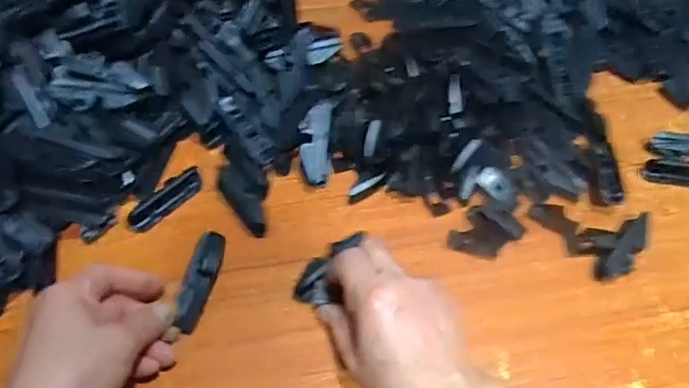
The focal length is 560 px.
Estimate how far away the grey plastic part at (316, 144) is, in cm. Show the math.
Edge pixels: (319, 101), (313, 187)
Actual size ≈ 7.5 cm
Size in pixels = sqrt((319 - 313)^2 + (187 - 101)^2) = 86 px
Depth = focal length * actual size / size in pixels = 560 * 7.5 / 86 = 48.8 cm
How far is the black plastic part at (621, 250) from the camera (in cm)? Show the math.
Edge pixels: (643, 212), (603, 281)
Actual size ≈ 6.2 cm
Size in pixels = sqrt((643 - 603)^2 + (281 - 212)^2) = 80 px
Depth = focal length * actual size / size in pixels = 560 * 6.2 / 80 = 43.4 cm
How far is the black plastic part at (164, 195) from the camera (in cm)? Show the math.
Edge pixels: (128, 227), (200, 173)
Actual size ≈ 7.5 cm
Size in pixels = sqrt((200 - 128)^2 + (227 - 173)^2) = 90 px
Depth = focal length * actual size / size in pixels = 560 * 7.5 / 90 = 46.7 cm
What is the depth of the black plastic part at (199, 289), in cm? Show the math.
Edge pixels: (218, 233), (180, 332)
Actual size ≈ 8.0 cm
Size in pixels = sqrt((218 - 180)^2 + (332 - 233)^2) = 106 px
Depth = focal length * actual size / size in pixels = 560 * 8.0 / 106 = 42.3 cm
